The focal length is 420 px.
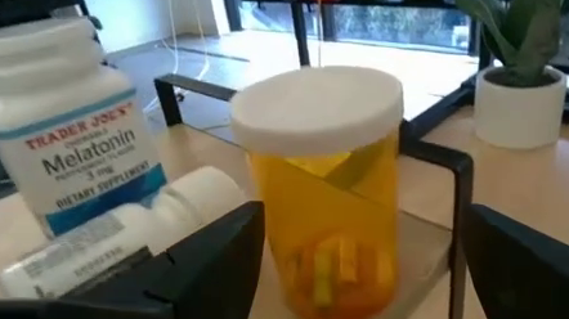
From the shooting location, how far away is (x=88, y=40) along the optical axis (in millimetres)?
158

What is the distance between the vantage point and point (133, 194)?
0.18m

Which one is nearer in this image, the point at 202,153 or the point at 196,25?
the point at 202,153

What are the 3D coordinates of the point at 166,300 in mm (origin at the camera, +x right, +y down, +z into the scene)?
(-16, 20, 61)

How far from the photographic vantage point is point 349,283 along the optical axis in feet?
0.40

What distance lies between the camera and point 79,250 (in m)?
0.12

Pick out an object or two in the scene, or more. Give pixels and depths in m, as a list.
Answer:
- orange bottle (325, 194): 0.110 m

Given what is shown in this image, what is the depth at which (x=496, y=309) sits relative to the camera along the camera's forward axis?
0.09m

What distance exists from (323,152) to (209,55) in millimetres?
3504

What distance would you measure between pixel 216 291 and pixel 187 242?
0.044ft

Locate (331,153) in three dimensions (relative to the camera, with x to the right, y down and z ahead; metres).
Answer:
(0.012, -0.001, 0.103)

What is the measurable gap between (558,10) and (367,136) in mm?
380

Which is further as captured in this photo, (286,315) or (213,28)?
(213,28)

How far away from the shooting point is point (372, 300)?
0.12m

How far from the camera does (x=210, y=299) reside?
2.75 inches

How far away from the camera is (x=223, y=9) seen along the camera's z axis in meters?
3.87
